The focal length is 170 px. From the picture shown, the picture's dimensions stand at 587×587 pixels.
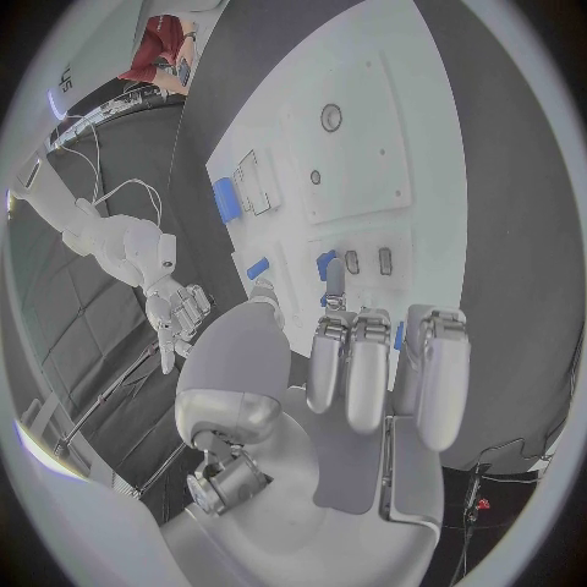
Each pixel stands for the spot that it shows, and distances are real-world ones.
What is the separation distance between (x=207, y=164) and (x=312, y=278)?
0.937ft

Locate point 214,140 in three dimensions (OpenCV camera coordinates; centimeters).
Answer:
(-15.0, -23.4, 23.7)

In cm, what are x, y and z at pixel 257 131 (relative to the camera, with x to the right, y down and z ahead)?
(-4.9, -17.1, 17.2)

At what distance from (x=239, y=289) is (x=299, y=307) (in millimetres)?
217

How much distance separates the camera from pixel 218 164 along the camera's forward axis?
0.815 feet

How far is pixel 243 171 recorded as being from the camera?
194mm

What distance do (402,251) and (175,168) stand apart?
2.177 feet

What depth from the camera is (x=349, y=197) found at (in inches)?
5.46

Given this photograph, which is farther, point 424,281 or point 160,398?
point 160,398

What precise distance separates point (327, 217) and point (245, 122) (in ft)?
0.533

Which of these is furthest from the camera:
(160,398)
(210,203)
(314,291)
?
(160,398)

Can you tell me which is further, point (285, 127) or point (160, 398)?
point (160, 398)

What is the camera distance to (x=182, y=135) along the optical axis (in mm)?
301

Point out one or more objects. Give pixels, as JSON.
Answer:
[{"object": "small blue peg", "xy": [325, 262]}]

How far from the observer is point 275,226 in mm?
231

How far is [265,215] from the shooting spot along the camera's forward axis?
0.767 feet

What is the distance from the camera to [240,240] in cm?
31.0

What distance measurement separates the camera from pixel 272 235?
244 mm
